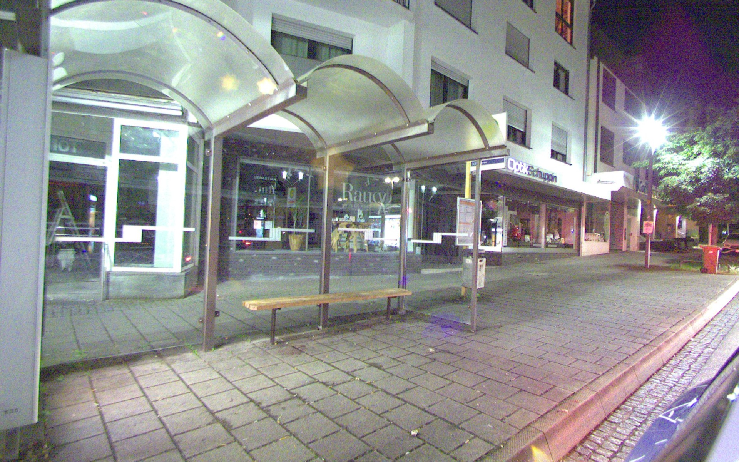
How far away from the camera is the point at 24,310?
5.38m

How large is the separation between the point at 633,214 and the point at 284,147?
2374 cm

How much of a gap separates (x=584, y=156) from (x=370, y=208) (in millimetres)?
11142

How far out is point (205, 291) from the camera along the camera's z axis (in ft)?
24.0

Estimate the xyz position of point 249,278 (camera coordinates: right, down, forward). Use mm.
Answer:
(-2680, 1165, 8874)

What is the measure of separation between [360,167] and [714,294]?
8.20m

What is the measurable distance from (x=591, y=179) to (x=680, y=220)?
69.6 ft

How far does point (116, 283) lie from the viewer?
647cm

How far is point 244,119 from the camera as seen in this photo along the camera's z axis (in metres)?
3.67

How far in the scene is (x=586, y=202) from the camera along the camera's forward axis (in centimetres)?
1855

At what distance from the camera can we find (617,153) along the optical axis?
2069 centimetres

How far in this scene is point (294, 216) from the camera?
1912 centimetres

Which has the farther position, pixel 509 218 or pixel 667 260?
pixel 667 260

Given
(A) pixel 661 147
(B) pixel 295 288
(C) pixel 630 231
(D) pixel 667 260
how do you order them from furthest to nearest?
1. (C) pixel 630 231
2. (D) pixel 667 260
3. (A) pixel 661 147
4. (B) pixel 295 288

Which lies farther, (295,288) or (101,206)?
(101,206)

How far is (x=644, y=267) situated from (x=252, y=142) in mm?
13518

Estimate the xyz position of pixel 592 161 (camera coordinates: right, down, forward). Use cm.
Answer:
(1100, -304, 1844)

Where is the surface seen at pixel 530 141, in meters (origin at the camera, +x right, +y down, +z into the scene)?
(6.52, -3.22, 14.98)

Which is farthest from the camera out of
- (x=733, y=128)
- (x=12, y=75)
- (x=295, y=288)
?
(x=733, y=128)

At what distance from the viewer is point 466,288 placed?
7.47m

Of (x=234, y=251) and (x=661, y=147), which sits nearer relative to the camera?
(x=234, y=251)

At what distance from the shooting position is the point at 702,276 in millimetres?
11037

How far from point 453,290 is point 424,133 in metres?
4.96
